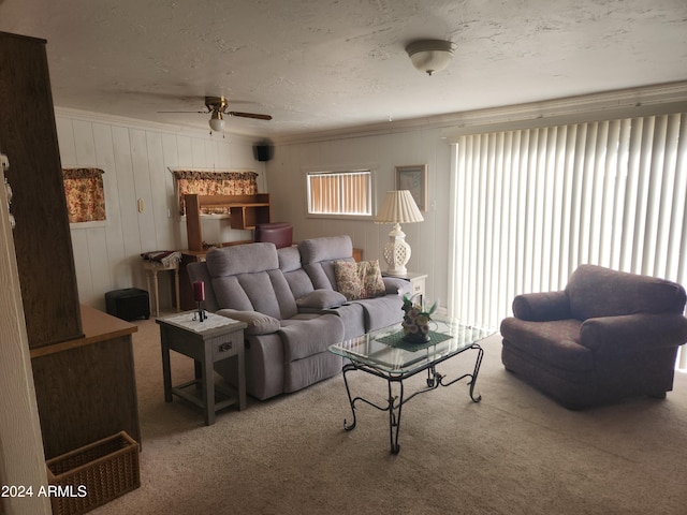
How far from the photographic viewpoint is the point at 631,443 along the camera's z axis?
8.44ft

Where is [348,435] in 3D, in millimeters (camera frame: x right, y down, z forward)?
(29, 1083, 2695)

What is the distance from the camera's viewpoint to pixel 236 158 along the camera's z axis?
638 cm

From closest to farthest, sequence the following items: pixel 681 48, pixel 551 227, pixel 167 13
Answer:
pixel 167 13, pixel 681 48, pixel 551 227

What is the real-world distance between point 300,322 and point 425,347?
1021mm

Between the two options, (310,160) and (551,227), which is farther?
(310,160)

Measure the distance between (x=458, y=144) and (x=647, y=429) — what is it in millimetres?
3138

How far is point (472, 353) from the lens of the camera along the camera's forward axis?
4.05 meters

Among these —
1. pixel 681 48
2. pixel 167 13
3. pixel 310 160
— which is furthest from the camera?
pixel 310 160

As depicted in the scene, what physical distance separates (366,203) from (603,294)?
3103 mm

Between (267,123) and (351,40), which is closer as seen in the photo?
(351,40)

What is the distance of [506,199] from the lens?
4.50 m

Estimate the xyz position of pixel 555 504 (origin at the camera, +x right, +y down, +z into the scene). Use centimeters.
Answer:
(99, 116, 207)

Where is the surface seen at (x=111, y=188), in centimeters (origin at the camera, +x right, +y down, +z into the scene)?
(-266, -79, 506)

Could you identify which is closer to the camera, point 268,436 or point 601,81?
point 268,436

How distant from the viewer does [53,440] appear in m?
2.20

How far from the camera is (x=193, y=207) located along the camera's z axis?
18.0 ft

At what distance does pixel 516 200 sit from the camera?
4434mm

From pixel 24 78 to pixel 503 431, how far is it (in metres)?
3.10

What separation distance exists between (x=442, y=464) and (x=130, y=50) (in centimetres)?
294

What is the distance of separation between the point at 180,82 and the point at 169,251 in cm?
261

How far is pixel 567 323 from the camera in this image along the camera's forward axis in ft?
11.4

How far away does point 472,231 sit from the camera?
4.82m
